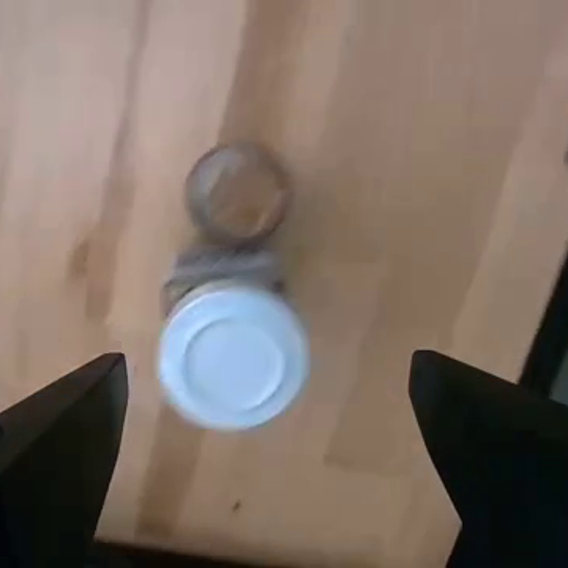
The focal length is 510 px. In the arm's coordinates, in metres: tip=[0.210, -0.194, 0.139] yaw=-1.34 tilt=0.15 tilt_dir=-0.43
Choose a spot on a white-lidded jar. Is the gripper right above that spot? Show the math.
White-lidded jar: pixel (229, 351)
Where the gripper would land: (237, 324)
Gap right in the image ≈ -0.002 m
Gap up in the image ≈ -0.009 m
Image right, in the arm's axes = (cos(yaw), sin(yaw)) = (cos(-1.34), sin(-1.34)) = (0.229, -0.973)
Image up, in the arm's axes = (-sin(yaw), cos(yaw)) = (0.973, 0.229)
Move = gap right × image right + gap up × image up = -0.002 × (0.229, -0.973) + (-0.009) × (0.973, 0.229) = (-0.009, 0.000) m
Goal = tip + move = (0.210, -0.194) + (-0.009, 0.000) = (0.201, -0.194) m
Distance to move = √((-0.009)² + 0.000²) = 0.009 m
Lined up (within 0.02 m)? 0.009 < 0.02, so yes
